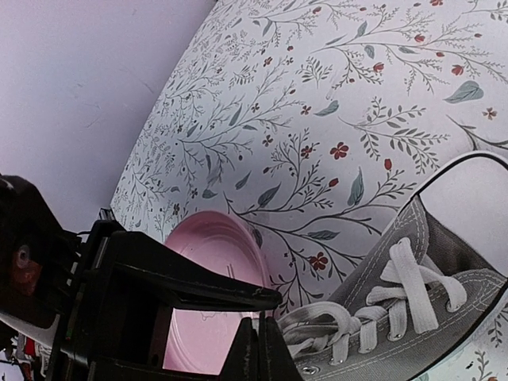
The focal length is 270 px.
(1) The shoe at (413, 237): lateral and vertical shift needed to align the TCP, in centimeters? Return JSON. Use signs: + is right and up.
Solution: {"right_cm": 8.0, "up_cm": 1.2}
